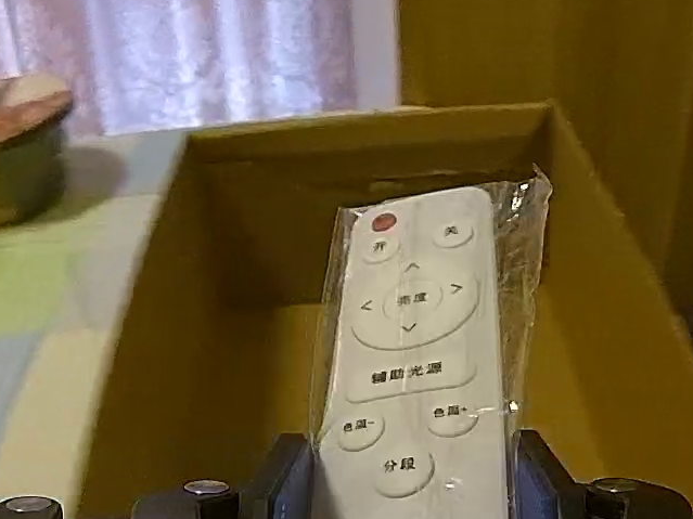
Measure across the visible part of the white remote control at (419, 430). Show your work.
True size ≈ 3.4 cm
Endpoints: (321, 432), (504, 429)
Size in the image = √((504 - 321)² + (432 - 429)²) = 183 px
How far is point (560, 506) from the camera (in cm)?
10.3
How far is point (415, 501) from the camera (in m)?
0.132
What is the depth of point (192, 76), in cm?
159.9
